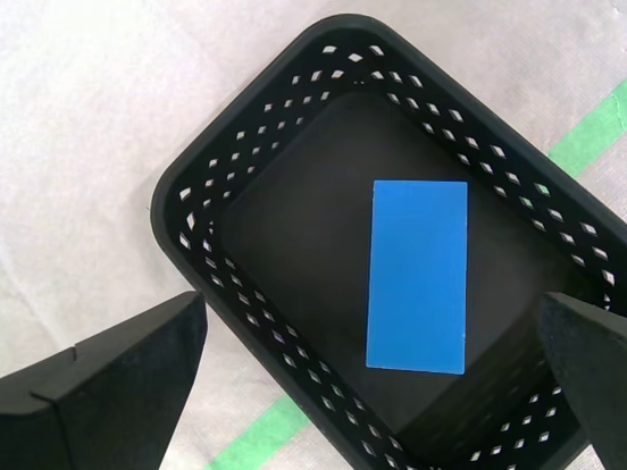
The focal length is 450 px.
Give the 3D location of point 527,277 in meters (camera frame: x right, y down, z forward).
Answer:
(0.106, 0.021, 0.216)

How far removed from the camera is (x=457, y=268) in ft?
0.600

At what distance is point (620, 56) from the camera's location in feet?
0.727

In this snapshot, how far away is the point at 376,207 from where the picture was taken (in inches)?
7.62

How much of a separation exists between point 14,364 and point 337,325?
0.193 metres

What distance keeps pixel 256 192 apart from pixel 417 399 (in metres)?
0.138

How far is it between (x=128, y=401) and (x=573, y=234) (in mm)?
184

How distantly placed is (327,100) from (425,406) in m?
0.168

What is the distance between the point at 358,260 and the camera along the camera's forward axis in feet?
0.767

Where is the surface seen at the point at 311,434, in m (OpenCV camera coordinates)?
(-0.001, 0.103, 0.228)

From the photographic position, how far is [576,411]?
0.089 m

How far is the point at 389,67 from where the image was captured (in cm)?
20.8

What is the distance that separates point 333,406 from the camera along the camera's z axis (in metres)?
0.188

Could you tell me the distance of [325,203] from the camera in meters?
0.242

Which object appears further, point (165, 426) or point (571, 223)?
point (571, 223)

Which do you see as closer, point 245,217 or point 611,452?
point 611,452

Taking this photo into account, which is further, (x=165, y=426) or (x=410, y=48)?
(x=410, y=48)

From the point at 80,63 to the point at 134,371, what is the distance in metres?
0.271

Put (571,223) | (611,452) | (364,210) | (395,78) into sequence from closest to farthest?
(611,452) → (571,223) → (395,78) → (364,210)

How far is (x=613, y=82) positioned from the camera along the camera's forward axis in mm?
221

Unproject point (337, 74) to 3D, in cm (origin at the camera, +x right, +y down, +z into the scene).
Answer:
(1.3, -8.2, 22.8)

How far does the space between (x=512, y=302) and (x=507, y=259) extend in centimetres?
2.1

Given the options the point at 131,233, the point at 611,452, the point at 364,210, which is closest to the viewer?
the point at 611,452
